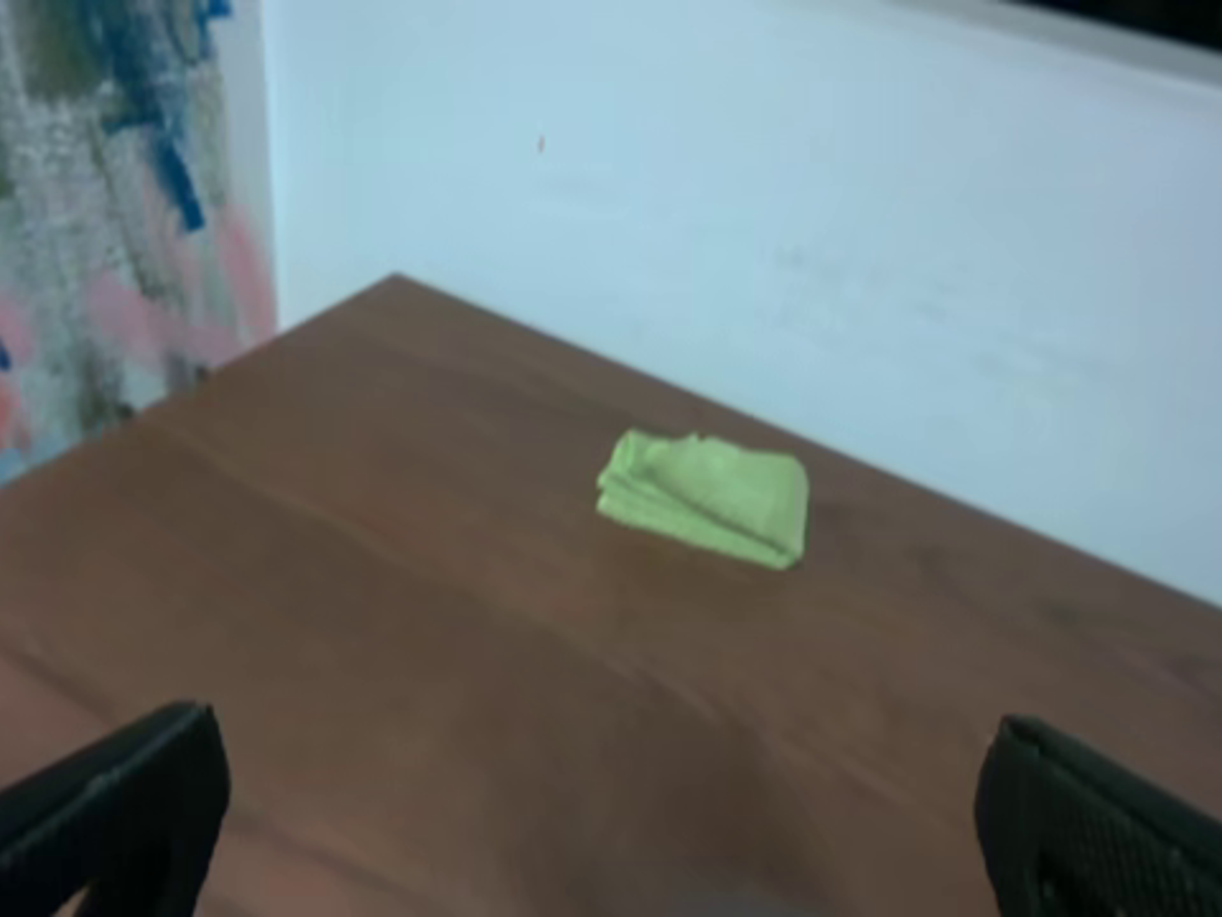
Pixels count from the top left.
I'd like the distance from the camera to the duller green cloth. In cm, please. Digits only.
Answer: 65.2
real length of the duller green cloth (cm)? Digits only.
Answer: 15.9
